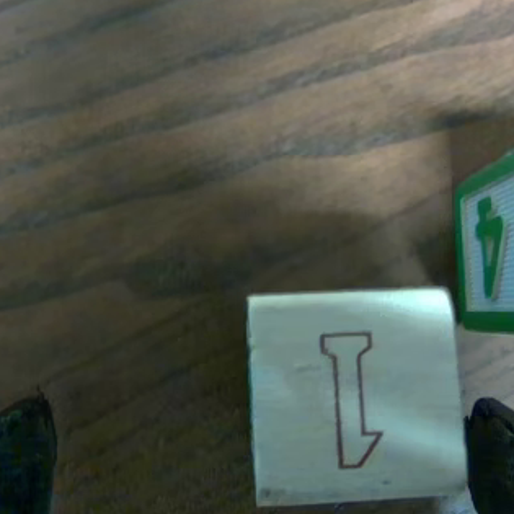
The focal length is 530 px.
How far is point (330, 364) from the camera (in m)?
0.08
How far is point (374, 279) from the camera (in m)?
0.11
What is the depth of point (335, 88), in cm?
11.5
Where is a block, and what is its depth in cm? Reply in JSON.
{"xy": [351, 348], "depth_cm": 7.7}
